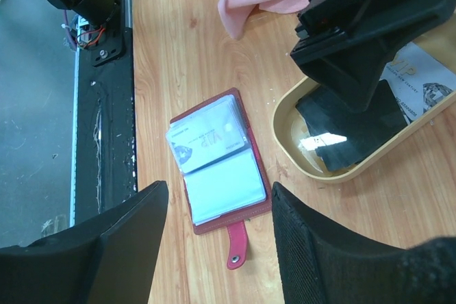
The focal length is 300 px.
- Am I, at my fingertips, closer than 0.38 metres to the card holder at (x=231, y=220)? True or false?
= true
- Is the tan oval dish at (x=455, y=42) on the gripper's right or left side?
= right
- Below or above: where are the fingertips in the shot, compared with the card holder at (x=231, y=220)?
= above
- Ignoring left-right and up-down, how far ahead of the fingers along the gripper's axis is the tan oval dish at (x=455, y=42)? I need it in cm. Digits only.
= 17.3
